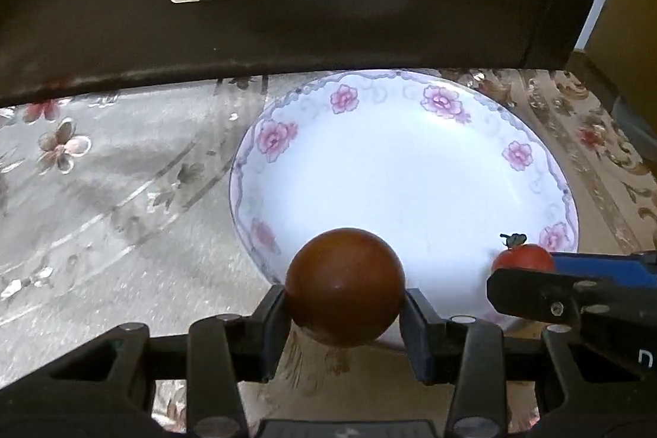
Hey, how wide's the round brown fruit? 1.5 inches.
